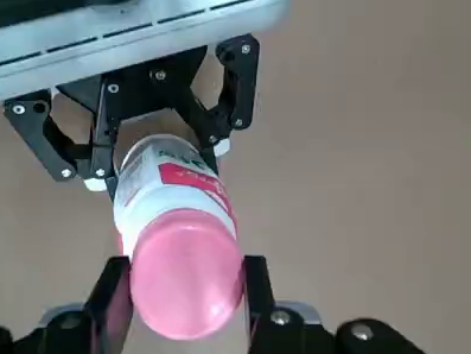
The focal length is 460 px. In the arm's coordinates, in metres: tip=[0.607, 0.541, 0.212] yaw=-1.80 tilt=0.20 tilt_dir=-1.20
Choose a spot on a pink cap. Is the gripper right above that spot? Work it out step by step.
Pink cap: at (180, 271)
Where the gripper would land: (190, 274)
Error right in the picture: about -0.004 m
Error up in the picture: about 0.005 m
Picture right, in the arm's axes = (cos(yaw), sin(yaw)) = (cos(-1.80), sin(-1.80)) = (-0.227, -0.974)
Picture up, in the arm's axes = (-sin(yaw), cos(yaw)) = (0.974, -0.227)
Move = error right * picture right + error up * picture up = -0.004 * (-0.227, -0.974) + 0.005 * (0.974, -0.227) = (0.006, 0.003) m
Target = tip + move = (0.607, 0.541) + (0.006, 0.003) = (0.613, 0.544) m
Distance to move = sqrt(0.006^2 + 0.003^2) = 0.007 m
Lined up (within 0.02 m)? 0.007 < 0.02, so yes
